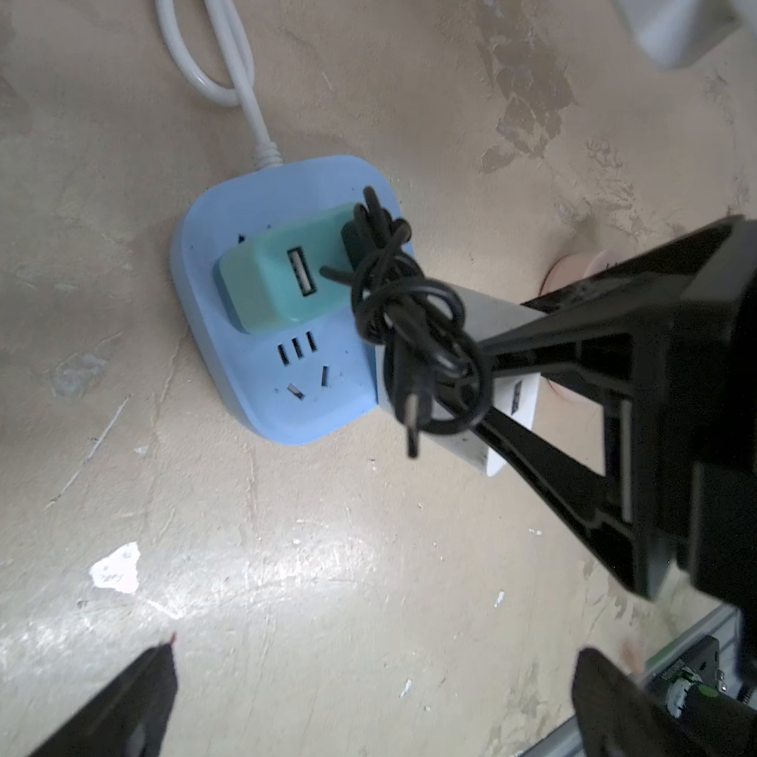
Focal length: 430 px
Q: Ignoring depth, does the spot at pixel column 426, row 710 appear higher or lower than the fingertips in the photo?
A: Lower.
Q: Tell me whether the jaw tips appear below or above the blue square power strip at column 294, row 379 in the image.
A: Below.
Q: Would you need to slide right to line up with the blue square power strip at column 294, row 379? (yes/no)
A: No.
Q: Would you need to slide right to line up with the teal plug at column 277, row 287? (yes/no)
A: No.
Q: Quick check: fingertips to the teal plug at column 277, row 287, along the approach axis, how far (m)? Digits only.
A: 0.069
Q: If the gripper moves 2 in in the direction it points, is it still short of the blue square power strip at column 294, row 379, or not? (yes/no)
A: Yes.
